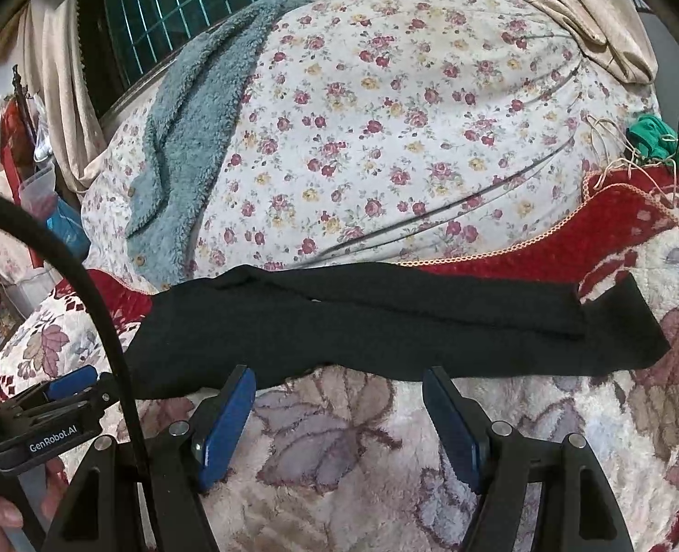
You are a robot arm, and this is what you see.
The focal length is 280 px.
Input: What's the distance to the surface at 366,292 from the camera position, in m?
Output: Roughly 0.328m.
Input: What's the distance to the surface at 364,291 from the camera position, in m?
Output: Roughly 0.334m.
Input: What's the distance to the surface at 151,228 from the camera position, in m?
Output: Roughly 0.527m.
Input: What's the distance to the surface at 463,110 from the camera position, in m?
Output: Roughly 0.385m.
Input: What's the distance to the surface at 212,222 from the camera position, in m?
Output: Roughly 0.494m.
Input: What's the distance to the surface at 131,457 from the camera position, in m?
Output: Roughly 0.057m.
